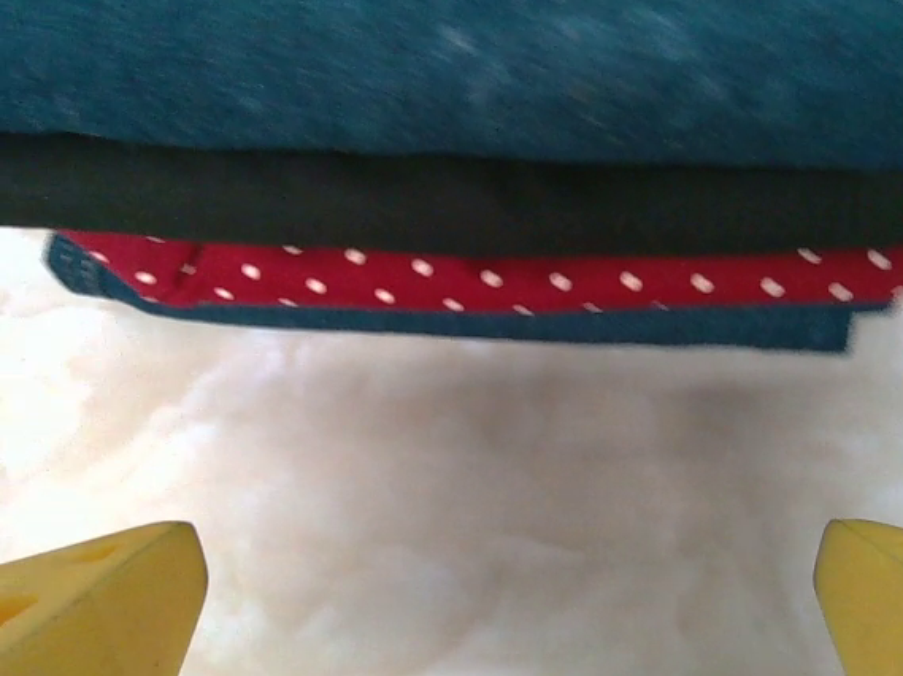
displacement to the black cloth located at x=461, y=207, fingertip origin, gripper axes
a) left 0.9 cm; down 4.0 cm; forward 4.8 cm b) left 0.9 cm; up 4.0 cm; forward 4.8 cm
b
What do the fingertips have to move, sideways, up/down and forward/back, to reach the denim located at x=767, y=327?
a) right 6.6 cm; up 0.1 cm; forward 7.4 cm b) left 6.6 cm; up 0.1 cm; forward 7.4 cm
a
